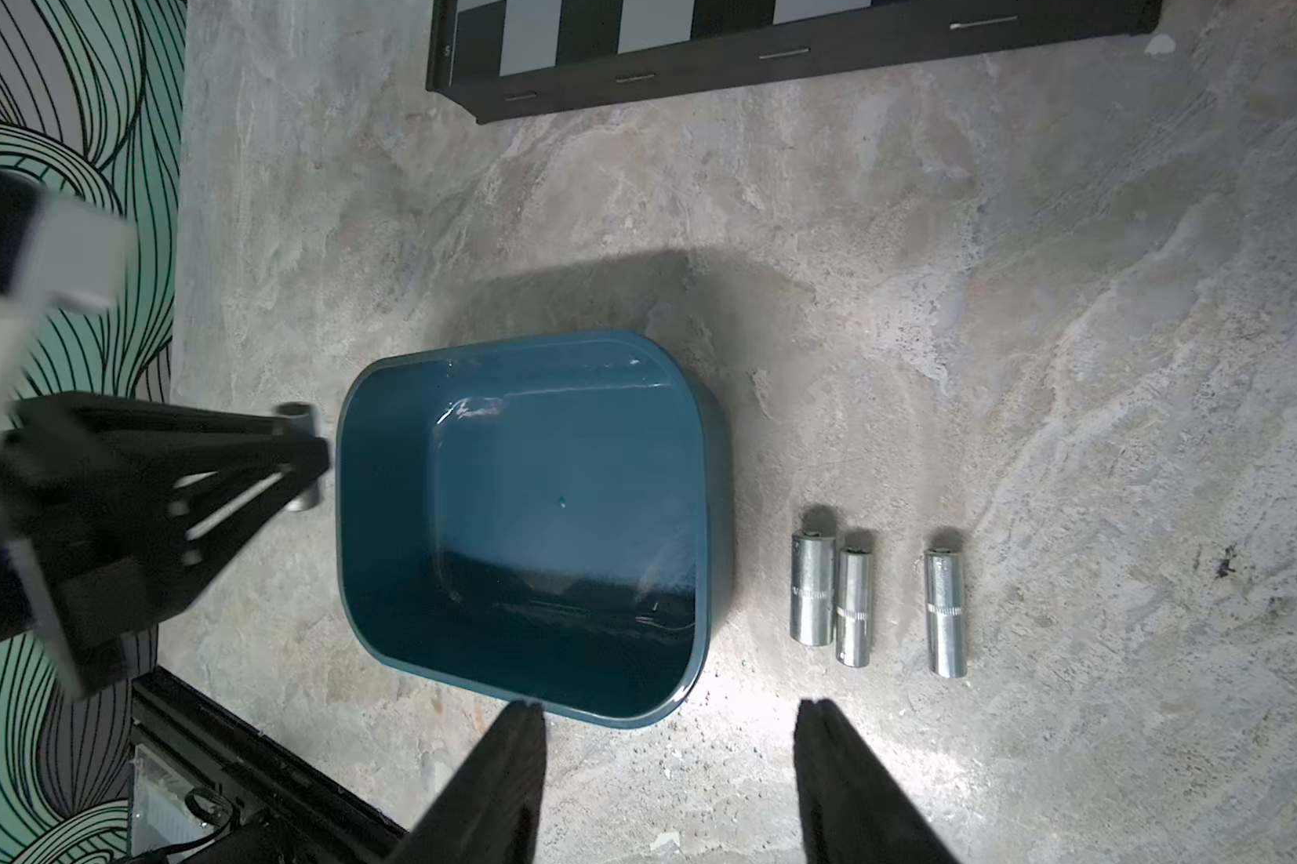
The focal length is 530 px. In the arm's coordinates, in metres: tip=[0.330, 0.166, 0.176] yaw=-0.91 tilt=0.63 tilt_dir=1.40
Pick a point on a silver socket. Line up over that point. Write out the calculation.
Silver socket: pixel (812, 575)
Going straight down, the gripper lands at: (819, 547)
Gap right in the picture ≈ -0.002 m
Gap up in the picture ≈ -0.012 m
Picture right, in the arm's axes = (cos(yaw), sin(yaw)) = (cos(-0.91), sin(-0.91)) = (0.614, -0.790)
Picture up, in the arm's axes = (-sin(yaw), cos(yaw)) = (0.790, 0.614)
Move = gap right × picture right + gap up × picture up = -0.002 × (0.614, -0.790) + (-0.012) × (0.790, 0.614) = (-0.011, -0.006) m
Target = tip + move = (0.330, 0.166) + (-0.011, -0.006) = (0.319, 0.160) m
Length of the move = √((-0.011)² + (-0.006)²) = 0.013 m
Lined up before the move (within 0.02 m)? 0.013 < 0.02, so yes
